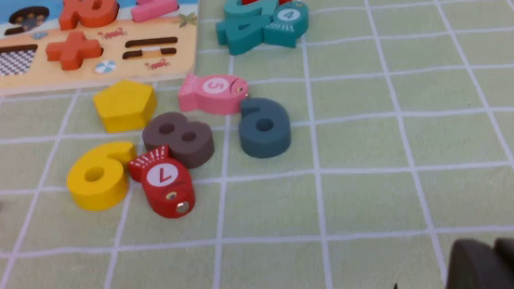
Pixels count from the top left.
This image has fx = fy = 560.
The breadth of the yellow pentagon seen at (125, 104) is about 3.2 centimeters.
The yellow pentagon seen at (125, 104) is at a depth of 31.6 centimeters.
